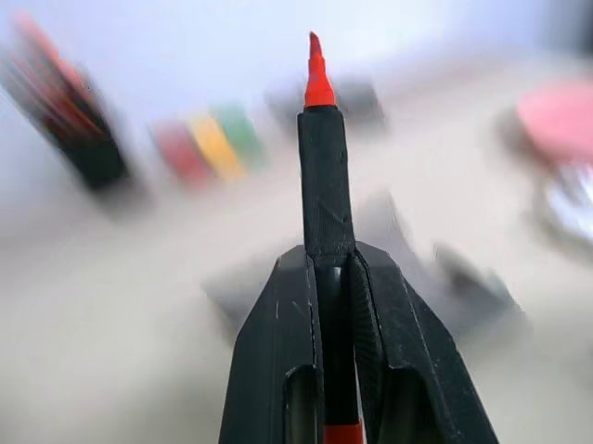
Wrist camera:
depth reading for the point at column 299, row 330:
0.06 m
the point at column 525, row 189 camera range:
0.35 m
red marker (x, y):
column 321, row 177
